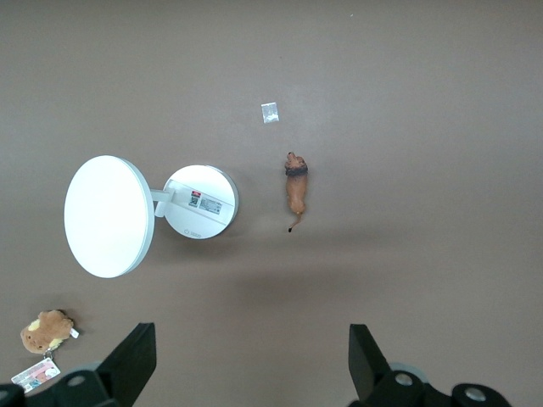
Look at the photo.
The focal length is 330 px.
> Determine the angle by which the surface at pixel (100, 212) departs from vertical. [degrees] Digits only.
72
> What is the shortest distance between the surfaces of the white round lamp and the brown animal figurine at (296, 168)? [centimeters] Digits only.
8
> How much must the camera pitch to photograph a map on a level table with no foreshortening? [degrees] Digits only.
7
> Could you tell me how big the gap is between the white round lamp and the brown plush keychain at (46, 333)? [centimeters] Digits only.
26
